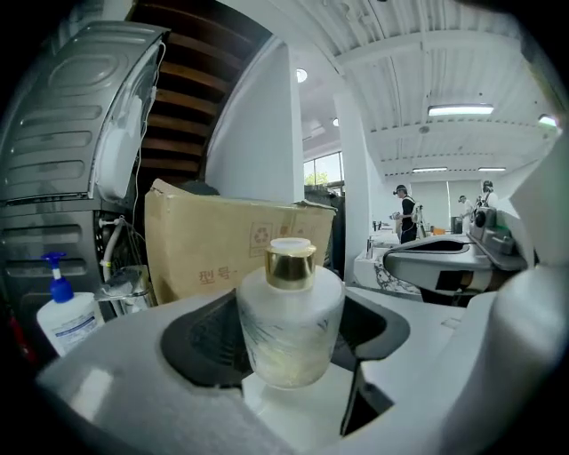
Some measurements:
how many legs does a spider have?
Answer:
a spider has eight legs.
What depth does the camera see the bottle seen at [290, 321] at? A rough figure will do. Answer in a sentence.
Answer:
The bottle seen at [290, 321] lies at roughly 5 centimetres from the camera.
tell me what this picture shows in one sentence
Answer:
a wide, round-edged view from a gripper shows a frosted bottle with a gold neck up close, with a cardboard box, a pump bottle and grey metal machines nearby, and a few people in a bright white room in the background.
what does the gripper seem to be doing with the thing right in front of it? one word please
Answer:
grasping
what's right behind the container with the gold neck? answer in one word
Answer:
box
